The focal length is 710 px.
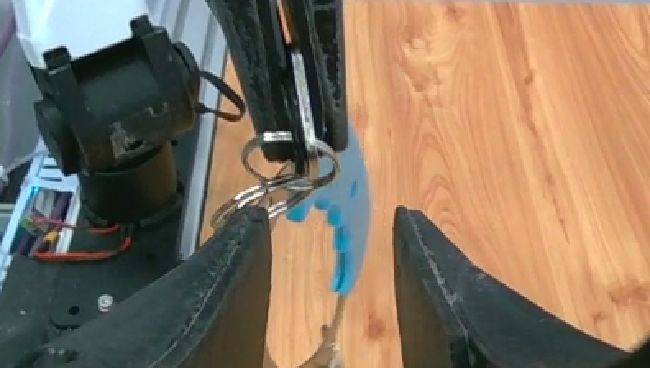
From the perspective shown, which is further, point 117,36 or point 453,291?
point 117,36

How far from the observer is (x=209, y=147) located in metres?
0.528

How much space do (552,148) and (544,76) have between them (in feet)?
0.276

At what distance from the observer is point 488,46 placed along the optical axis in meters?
0.618

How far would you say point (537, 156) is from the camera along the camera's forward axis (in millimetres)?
533

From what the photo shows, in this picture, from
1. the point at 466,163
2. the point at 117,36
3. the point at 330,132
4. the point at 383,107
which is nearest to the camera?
the point at 330,132

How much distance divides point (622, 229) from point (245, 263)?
43.7cm

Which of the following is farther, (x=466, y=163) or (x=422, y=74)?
(x=422, y=74)

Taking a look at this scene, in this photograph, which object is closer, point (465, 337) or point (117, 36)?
point (465, 337)

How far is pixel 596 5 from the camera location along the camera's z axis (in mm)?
660

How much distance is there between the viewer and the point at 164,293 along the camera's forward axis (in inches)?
3.90

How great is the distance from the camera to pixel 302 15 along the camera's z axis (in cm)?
11.3

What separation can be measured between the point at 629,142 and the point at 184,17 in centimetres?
39.6

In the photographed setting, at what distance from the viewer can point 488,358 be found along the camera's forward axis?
71mm

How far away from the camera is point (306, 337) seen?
43.6 centimetres

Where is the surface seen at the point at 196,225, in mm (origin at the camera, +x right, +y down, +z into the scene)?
(-87, 28, 486)

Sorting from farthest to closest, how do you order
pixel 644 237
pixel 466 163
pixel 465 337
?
pixel 466 163, pixel 644 237, pixel 465 337

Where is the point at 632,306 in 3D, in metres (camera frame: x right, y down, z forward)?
(0.198, 0.078, 0.451)

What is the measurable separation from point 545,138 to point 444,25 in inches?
6.13

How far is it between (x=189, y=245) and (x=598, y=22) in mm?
430

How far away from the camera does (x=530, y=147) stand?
54.0 centimetres

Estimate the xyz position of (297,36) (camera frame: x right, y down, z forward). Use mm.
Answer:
(-4, -25, 116)

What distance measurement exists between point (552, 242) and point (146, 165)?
275 millimetres
